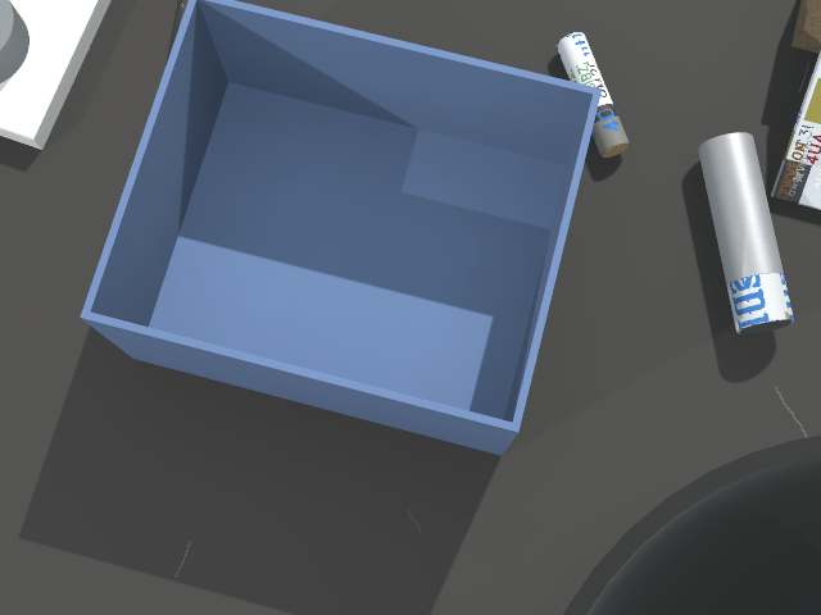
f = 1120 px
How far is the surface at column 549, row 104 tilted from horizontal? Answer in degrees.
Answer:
90°
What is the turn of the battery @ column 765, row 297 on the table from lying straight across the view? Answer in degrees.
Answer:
82°
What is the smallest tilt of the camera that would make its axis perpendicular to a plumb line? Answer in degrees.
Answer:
76°
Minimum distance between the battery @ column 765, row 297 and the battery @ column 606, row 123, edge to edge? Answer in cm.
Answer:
2.3 cm
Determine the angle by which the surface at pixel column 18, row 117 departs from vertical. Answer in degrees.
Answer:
90°
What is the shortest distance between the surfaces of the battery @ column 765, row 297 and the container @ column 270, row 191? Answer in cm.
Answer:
4.1 cm
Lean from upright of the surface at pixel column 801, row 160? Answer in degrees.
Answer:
59°
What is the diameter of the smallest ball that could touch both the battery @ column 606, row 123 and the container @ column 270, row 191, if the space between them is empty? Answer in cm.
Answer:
0.9 cm
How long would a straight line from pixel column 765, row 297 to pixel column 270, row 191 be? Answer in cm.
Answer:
16.8 cm
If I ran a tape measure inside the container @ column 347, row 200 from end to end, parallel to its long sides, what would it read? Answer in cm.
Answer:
12.2 cm
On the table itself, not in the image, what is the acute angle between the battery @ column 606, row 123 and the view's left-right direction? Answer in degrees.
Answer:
71°
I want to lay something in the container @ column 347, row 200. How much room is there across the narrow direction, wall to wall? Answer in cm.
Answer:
10.0 cm
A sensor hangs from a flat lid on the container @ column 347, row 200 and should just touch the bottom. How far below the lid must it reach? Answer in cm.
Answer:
5.9 cm
